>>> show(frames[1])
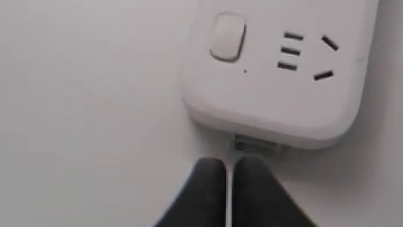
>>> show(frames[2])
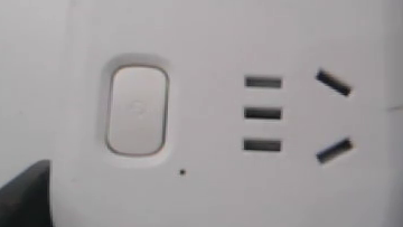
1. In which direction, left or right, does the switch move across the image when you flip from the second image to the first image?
Right.
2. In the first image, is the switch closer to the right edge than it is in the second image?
Yes.
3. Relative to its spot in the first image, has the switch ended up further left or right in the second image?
Left.
